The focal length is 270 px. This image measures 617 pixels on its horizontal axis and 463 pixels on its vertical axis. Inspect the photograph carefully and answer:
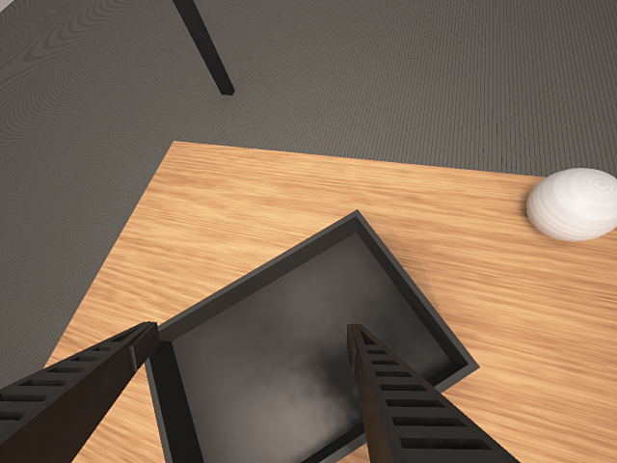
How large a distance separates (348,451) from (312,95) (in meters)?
1.745

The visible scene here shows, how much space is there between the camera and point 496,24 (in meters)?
1.627

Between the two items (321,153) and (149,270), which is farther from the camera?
(321,153)

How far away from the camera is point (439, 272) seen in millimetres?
255

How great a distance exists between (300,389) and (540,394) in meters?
0.185

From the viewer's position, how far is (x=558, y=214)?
0.706 feet

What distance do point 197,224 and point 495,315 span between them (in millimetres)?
319

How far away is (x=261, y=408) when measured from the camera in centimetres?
22.9

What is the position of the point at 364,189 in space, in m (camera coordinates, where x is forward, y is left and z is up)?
(0.306, -0.064, 0.047)

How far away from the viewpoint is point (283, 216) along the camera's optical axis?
1.013 ft

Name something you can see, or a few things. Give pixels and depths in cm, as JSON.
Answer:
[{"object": "tray", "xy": [291, 354], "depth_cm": 24.3}, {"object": "ball", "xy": [575, 204], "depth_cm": 20.7}]

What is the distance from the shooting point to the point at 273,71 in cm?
179.5

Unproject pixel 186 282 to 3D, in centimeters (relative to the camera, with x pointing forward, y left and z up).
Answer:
(29.5, 13.3, -5.5)

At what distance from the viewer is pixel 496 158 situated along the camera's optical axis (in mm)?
1250

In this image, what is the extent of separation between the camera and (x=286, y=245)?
293 mm

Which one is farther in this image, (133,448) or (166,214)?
(166,214)

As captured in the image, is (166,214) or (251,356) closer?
(251,356)

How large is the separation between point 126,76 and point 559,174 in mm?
2694
